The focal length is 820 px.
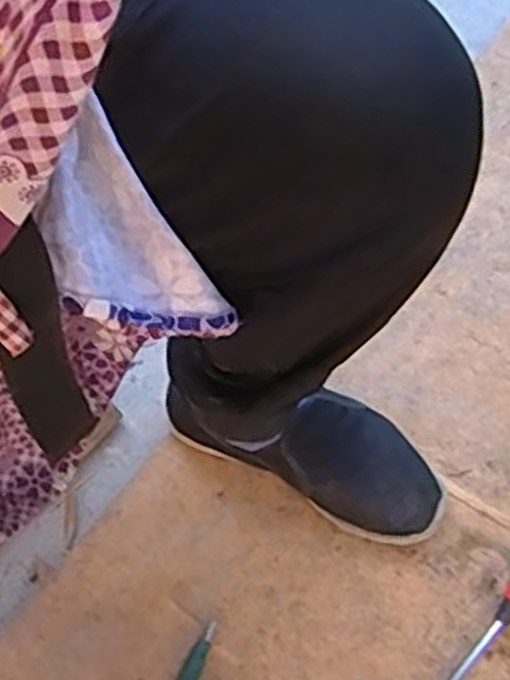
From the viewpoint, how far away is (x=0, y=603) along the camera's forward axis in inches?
27.68

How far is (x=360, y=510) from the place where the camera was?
0.656m

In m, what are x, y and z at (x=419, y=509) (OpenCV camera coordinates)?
(0.136, 0.140, 0.665)

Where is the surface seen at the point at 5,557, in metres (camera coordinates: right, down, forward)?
(-0.218, 0.191, 0.727)

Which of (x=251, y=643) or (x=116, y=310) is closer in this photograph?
(x=116, y=310)

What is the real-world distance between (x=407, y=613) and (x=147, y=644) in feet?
0.695

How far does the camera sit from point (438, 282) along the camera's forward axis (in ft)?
2.703

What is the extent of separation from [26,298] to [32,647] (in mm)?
431

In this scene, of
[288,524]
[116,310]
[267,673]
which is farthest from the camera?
[288,524]

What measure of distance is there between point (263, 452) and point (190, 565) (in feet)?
0.390

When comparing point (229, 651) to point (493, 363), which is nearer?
point (229, 651)

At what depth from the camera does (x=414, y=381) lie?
30.27 inches

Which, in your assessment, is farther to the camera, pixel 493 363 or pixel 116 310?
pixel 493 363

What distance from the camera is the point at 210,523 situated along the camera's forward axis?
708mm

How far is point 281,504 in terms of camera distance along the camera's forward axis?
2.341 feet

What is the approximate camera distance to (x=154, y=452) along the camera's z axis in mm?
746

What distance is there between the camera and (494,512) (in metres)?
0.698

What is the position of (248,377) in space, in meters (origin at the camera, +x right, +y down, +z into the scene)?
(-0.004, 0.026, 0.556)

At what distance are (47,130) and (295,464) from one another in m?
0.489

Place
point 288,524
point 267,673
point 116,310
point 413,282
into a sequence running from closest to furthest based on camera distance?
point 116,310 < point 413,282 < point 267,673 < point 288,524

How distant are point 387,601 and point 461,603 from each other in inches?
2.38

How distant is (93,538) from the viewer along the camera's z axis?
0.705 metres

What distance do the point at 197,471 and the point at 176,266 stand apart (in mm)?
388
